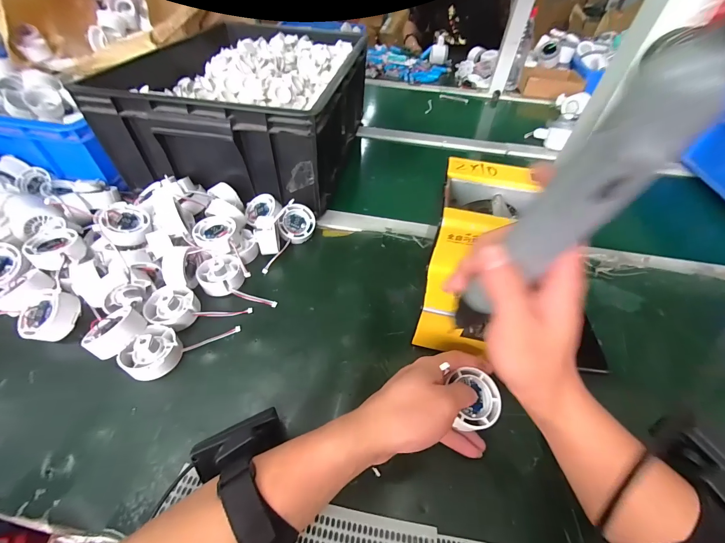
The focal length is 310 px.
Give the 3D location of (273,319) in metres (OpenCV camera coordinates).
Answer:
(-0.110, 0.060, 0.385)

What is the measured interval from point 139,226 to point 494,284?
0.45m

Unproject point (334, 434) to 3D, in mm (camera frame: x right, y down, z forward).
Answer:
(-21, 121, 229)

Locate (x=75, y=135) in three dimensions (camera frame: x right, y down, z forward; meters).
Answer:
(-0.414, -0.196, 0.447)

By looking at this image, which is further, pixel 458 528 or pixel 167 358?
pixel 167 358

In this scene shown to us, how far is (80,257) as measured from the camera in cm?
39.9

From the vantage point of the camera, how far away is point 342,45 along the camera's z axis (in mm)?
625

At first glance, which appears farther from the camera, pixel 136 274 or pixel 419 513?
pixel 136 274

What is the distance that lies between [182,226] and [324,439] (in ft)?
1.11

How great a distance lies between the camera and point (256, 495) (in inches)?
8.10

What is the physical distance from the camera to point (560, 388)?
19.8 centimetres

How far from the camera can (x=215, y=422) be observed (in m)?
0.31

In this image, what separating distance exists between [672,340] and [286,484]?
0.50 meters

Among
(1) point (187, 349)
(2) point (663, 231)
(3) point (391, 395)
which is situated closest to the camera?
(3) point (391, 395)

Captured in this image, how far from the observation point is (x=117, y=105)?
415mm

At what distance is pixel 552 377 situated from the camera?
19.5cm

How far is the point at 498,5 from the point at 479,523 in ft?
5.30

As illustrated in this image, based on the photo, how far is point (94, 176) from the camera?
505 mm

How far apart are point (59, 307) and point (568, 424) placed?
49.3cm

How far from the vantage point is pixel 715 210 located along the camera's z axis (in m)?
0.62

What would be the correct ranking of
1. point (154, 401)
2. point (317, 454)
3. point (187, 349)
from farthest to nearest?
point (187, 349) → point (154, 401) → point (317, 454)

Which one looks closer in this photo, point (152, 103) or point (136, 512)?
point (136, 512)

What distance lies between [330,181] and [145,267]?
1.025 feet
